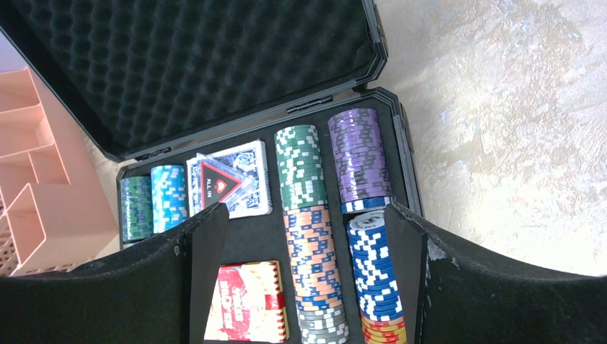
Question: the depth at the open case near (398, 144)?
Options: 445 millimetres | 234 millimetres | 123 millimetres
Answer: 234 millimetres

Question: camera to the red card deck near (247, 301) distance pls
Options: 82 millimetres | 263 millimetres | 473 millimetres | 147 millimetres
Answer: 263 millimetres

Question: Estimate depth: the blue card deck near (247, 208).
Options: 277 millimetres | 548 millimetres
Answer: 277 millimetres

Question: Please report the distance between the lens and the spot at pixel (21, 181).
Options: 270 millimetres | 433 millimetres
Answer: 433 millimetres

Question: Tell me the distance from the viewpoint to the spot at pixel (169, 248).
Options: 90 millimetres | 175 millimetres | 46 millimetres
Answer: 90 millimetres

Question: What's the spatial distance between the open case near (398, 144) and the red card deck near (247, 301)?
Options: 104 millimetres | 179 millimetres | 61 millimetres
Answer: 179 millimetres

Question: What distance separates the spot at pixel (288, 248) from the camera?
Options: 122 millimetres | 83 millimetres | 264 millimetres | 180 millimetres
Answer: 264 millimetres

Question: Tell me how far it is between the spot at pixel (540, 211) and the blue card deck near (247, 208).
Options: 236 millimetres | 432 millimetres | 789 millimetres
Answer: 236 millimetres

